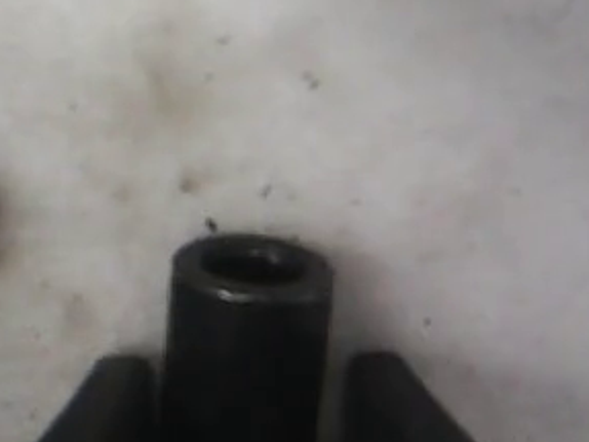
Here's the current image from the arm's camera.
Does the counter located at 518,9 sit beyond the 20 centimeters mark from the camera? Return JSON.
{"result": false}

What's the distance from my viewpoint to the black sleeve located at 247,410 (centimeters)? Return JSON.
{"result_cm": 10.6}

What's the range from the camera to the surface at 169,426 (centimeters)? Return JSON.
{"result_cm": 11.1}

